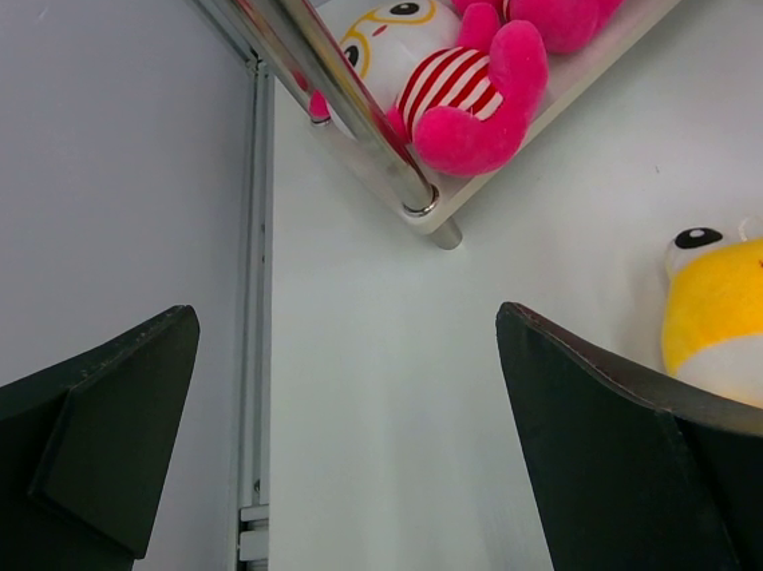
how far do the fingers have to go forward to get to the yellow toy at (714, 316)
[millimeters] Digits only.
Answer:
71
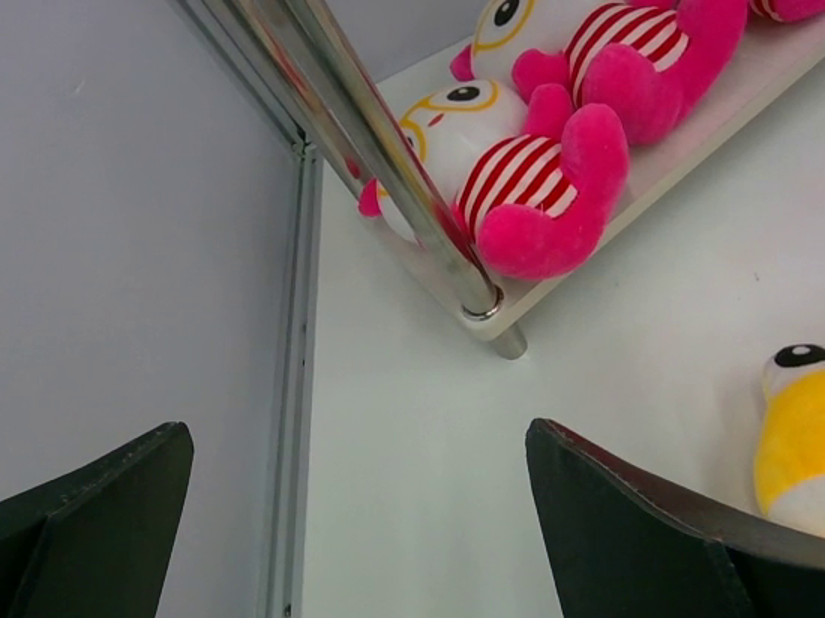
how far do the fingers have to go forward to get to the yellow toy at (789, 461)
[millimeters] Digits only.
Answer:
62
